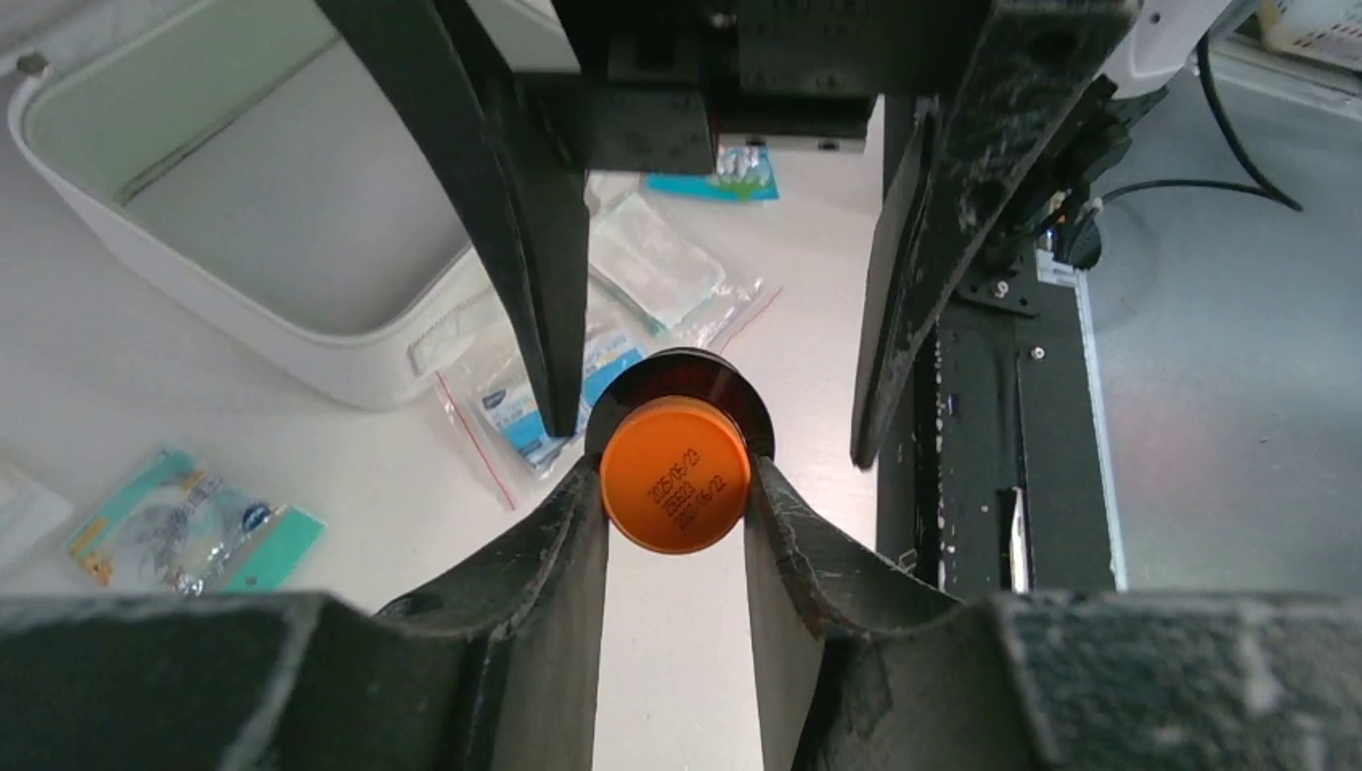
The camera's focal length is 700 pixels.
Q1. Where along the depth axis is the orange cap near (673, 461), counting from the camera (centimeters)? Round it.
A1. 13 centimeters

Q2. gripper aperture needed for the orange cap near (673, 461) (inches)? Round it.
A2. 1 inch

